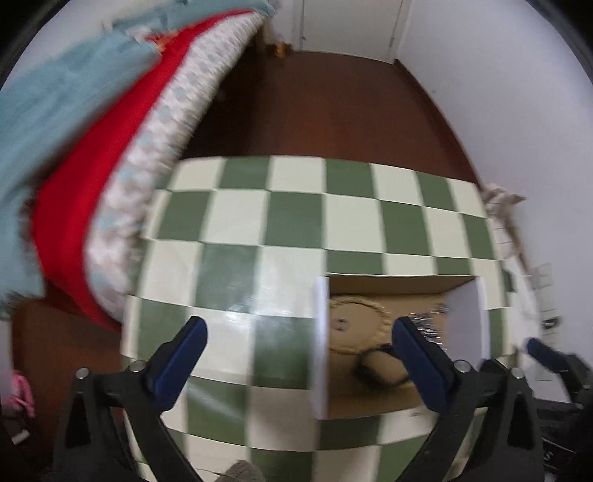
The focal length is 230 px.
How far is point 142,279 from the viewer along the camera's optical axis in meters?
0.240

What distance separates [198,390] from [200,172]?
29.2 cm

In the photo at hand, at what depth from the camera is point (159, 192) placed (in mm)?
289

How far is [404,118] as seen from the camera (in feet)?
3.511

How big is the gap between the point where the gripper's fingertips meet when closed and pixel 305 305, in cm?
11.4

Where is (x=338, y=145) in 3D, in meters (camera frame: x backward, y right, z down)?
(-0.926, 0.181, -0.470)

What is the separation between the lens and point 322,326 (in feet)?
0.546

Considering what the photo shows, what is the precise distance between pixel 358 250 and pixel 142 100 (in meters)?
0.539

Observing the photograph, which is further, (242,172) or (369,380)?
(242,172)

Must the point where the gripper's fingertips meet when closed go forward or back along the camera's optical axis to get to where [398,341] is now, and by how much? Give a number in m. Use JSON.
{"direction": "back", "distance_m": 0.034}

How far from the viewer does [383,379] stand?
0.205 meters

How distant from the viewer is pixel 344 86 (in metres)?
1.161

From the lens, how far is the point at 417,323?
23.0 centimetres

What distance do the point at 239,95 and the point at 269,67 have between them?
0.480 meters

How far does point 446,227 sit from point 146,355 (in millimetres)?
441

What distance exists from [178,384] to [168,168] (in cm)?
39.8

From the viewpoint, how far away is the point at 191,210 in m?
0.279

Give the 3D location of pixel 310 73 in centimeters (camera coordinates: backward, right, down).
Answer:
(-121.4, 8.4, -122.8)

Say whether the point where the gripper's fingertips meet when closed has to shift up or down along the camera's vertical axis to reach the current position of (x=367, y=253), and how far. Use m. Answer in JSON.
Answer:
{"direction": "up", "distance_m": 0.033}

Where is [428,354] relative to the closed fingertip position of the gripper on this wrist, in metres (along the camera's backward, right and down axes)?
(0.059, 0.052, 0.006)

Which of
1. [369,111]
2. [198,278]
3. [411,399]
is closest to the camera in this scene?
[411,399]

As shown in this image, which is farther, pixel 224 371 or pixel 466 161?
pixel 466 161

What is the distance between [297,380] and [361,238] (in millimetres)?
182

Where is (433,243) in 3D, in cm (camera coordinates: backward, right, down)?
(-27.6, 18.8, -1.1)

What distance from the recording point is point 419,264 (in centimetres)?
26.4

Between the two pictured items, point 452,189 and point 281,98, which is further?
point 281,98

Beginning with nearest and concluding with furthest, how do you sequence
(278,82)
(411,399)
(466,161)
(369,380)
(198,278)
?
(411,399), (369,380), (198,278), (466,161), (278,82)
